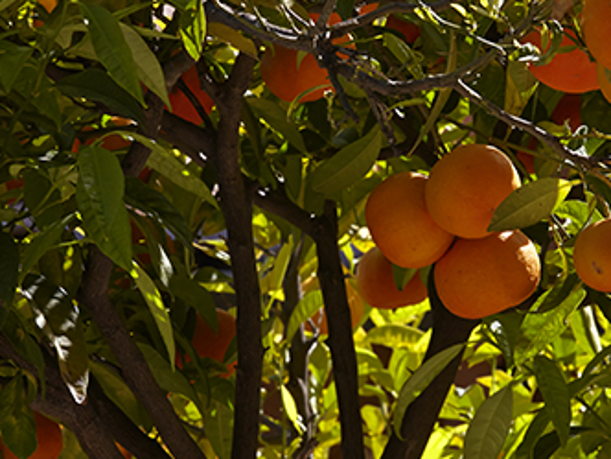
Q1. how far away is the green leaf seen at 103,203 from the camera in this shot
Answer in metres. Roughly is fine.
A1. ~1.2 meters

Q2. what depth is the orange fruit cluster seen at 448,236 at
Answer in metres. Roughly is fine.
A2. ~1.4 meters

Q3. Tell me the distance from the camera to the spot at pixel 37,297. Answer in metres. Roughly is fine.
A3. ~1.4 meters

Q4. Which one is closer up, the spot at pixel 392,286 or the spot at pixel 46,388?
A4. the spot at pixel 46,388

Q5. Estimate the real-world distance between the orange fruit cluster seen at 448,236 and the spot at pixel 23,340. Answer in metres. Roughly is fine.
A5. ~0.3 meters

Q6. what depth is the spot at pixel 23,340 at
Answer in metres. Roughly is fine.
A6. ~1.4 meters

